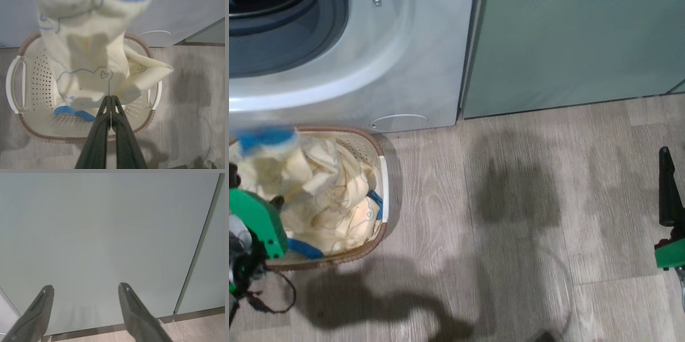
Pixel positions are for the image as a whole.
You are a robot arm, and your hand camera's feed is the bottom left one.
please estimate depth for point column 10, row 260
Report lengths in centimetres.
Estimated at 26.1 centimetres.
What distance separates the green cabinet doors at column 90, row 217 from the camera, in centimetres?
About 25.4 centimetres from the camera.
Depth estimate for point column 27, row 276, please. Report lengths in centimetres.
I'd estimate 29.1 centimetres.
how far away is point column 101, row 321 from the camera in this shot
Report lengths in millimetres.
Approximately 440 millimetres.
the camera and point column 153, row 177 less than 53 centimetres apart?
Yes.
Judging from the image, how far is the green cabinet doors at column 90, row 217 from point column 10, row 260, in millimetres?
Looks like 162 millimetres.
